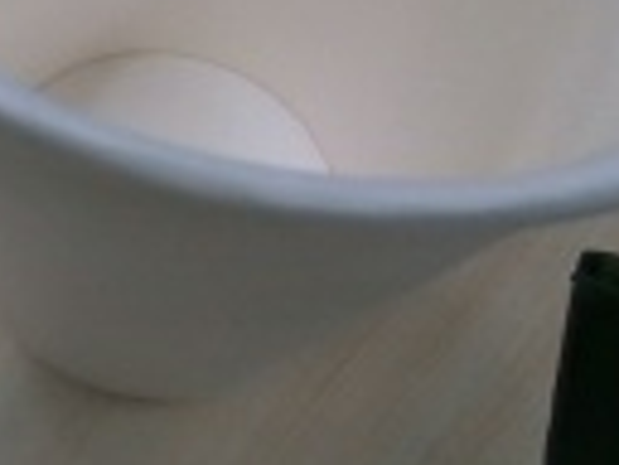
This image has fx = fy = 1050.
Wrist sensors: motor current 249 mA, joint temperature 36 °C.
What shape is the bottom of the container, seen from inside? Round
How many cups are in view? One
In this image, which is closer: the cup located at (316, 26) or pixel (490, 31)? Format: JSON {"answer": "pixel (490, 31)"}
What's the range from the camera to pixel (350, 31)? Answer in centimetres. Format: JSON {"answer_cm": 16.3}
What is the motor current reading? The motor current is 249 mA.
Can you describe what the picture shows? A blurry close-up looks down into an empty, pale cup on a light wood-like surface, with a dark object at the lower right edge.
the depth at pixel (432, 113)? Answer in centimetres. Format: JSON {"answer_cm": 15.2}
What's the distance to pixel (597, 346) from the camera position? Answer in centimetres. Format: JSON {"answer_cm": 9.8}
